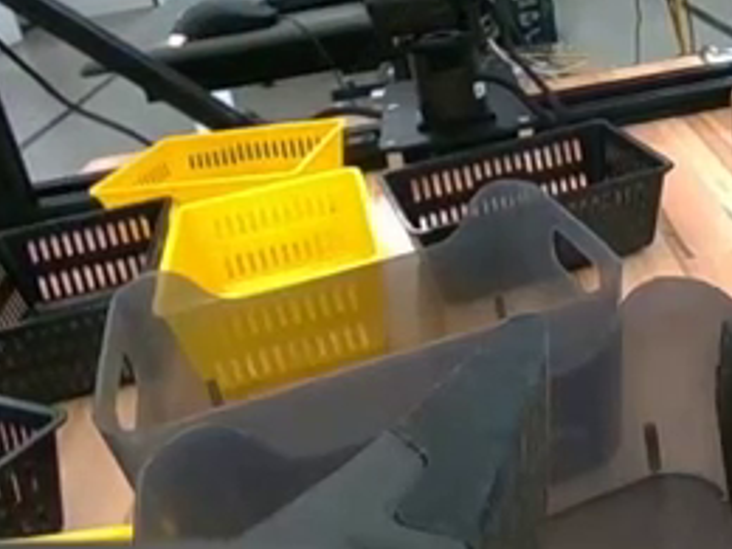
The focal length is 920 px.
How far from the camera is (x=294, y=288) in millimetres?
465

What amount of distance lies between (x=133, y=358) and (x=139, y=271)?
24.1 cm

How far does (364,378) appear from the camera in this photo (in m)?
0.32

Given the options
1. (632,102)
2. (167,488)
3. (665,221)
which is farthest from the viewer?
(632,102)

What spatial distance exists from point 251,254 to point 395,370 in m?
0.29

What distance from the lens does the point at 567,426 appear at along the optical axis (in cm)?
34.4

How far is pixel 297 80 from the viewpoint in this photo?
105.8 cm

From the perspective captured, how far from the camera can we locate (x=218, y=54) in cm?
101.9

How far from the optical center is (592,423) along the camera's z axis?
0.35 meters

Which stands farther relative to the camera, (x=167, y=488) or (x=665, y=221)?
(x=665, y=221)

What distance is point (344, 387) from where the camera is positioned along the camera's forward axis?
31.7 cm

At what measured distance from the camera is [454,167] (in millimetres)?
599

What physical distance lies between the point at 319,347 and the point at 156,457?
7.27 inches

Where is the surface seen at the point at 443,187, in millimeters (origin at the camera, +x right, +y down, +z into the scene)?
(52, -58, 605)

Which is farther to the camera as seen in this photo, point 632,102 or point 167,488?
point 632,102

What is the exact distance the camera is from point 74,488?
45.3 centimetres

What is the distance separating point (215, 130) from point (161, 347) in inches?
12.70

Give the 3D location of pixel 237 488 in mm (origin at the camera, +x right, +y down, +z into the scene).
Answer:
(-39, 69, 319)

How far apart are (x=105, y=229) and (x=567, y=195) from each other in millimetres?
309

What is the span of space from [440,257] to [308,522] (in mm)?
394

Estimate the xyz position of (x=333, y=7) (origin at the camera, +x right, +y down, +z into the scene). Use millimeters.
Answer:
(-34, -292, 1004)

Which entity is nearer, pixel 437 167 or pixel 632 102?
pixel 437 167

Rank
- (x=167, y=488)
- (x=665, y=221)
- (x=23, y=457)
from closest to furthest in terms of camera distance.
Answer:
(x=167, y=488), (x=23, y=457), (x=665, y=221)
